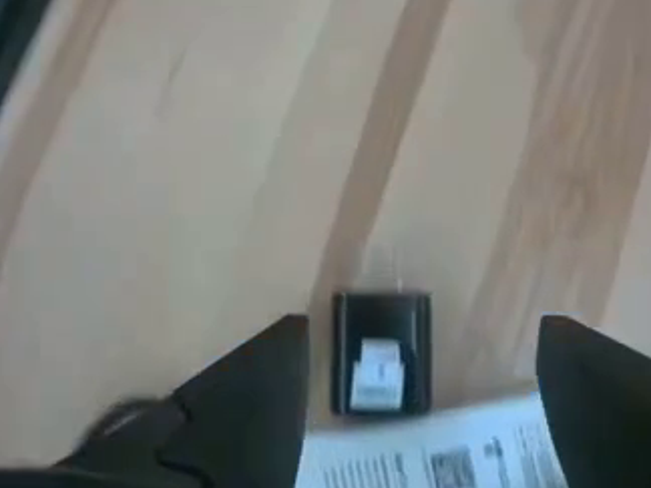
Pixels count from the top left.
(1) How distant is the black plug adapter at column 378, row 356 from the spot at pixel column 499, row 33? A rough figure will do. Reply in plain English.
Solution: It comes to 14 centimeters.
(2) From where the camera stands, is the spot at pixel column 55, row 264 or the black plug adapter at column 378, row 356 closer? Reply in plain English.
Solution: I'd say the black plug adapter at column 378, row 356.
(3) need distance the spot at pixel column 465, row 336 to the spot at pixel column 314, row 412
A rough figure will do. Reply in plain English.
Solution: Roughly 6 centimeters in a straight line.
(4) Between the spot at pixel column 601, row 241 and the spot at pixel column 300, row 378, what's the distance? A rough figure will do. Reply in plain English.
Solution: They're about 18 centimeters apart.
